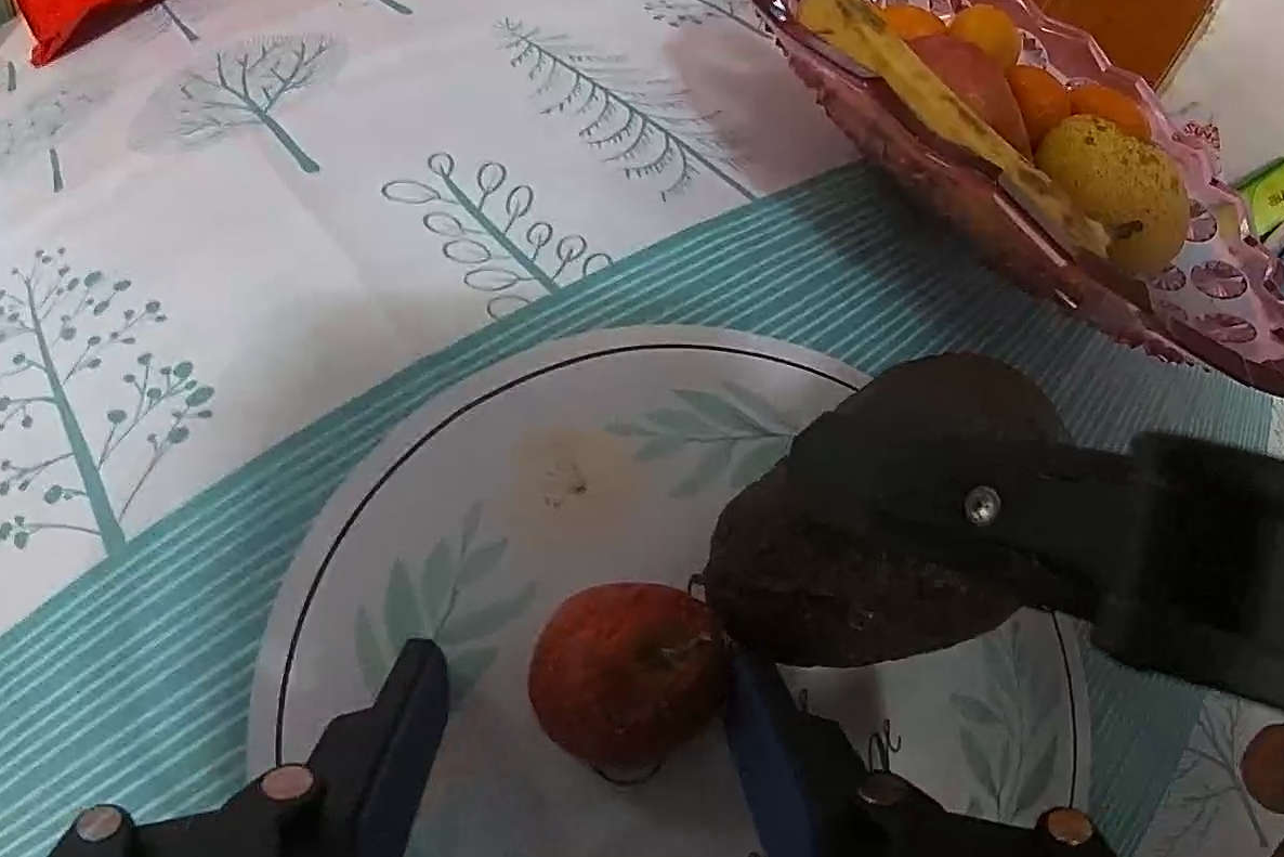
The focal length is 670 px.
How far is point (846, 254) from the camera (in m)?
0.191
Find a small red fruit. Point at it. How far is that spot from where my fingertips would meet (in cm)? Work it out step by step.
Where the fingertips would meet: at (573, 662), depth ≈ 13.1 cm
Small red fruit: at (630, 662), depth ≈ 10.5 cm
Ahead = object depth − fingertip depth = 10.5 − 13.1 = -2.6 cm
Right of the fingertips ≈ 0.9 cm
Down from the fingertips ≈ -0.7 cm
Total distance = √(ahead² + right² + down²) = √((-2.6)² + 0.9² + (-0.7)²) = 2.8 cm
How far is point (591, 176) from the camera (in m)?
0.192
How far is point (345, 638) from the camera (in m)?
0.127
